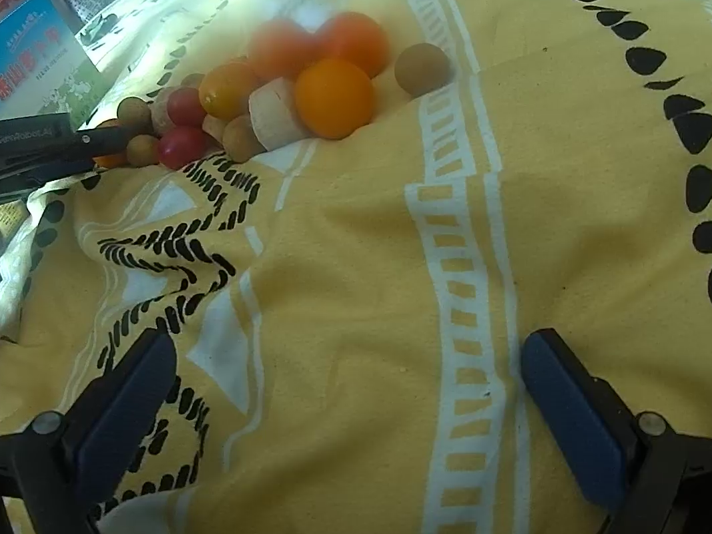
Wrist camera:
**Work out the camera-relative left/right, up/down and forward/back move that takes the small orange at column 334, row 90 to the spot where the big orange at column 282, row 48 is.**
left by 26 mm, up by 28 mm, forward by 15 mm

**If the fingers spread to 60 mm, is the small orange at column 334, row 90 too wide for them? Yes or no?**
no

